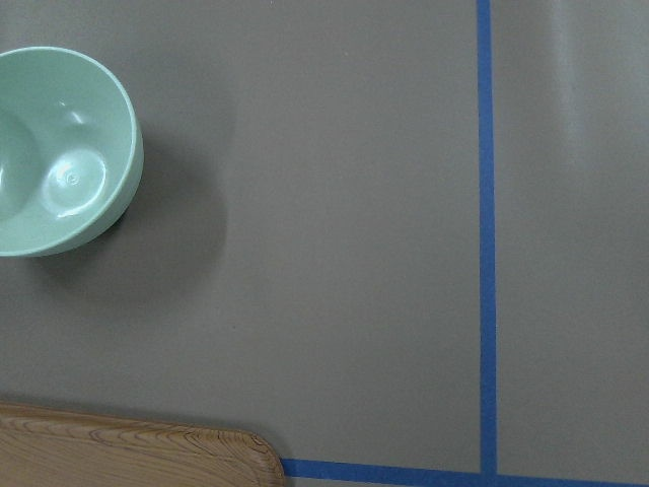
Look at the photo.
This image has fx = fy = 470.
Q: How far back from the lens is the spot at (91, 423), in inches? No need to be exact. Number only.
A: 11
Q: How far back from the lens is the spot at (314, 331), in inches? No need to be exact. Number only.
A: 12
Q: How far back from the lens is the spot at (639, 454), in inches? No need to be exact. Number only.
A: 11
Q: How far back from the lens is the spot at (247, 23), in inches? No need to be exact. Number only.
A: 14
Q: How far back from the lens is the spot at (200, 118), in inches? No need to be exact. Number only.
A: 13
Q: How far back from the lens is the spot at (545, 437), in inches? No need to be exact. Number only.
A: 11
